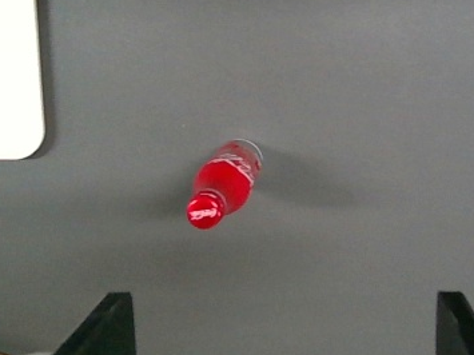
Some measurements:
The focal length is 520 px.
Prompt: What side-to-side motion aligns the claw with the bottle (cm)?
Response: 6.8 cm left, more or less.

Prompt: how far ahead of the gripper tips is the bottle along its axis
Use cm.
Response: It's 28.8 cm.

